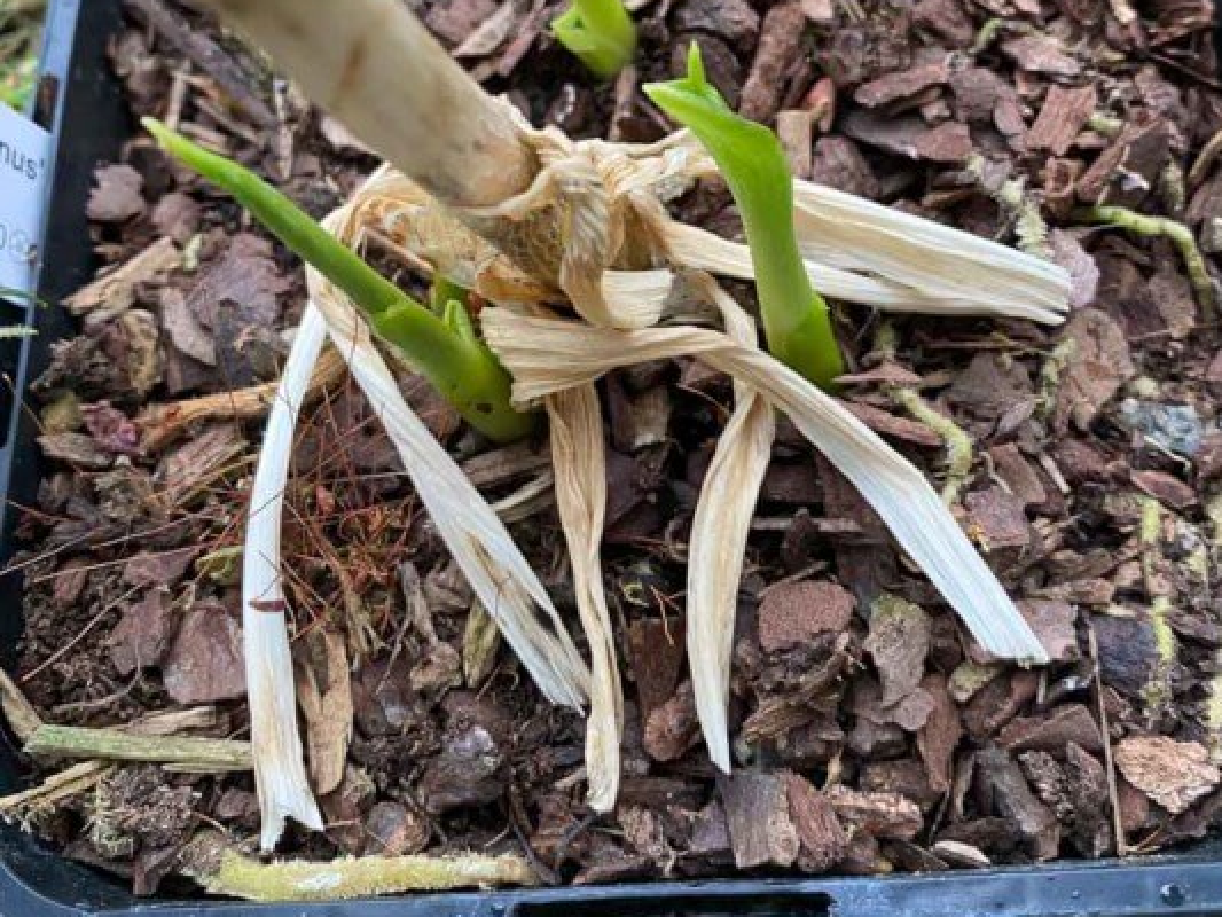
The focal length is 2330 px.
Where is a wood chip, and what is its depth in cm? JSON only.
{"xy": [1168, 769], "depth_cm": 33.3}
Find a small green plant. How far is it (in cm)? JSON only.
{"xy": [372, 296], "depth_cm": 31.6}
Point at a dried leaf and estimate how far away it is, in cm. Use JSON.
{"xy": [815, 418], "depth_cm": 33.7}
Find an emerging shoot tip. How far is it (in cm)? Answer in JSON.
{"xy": [760, 216], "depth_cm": 30.7}
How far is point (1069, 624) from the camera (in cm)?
33.9
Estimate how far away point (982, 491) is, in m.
0.34
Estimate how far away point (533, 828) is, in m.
0.34
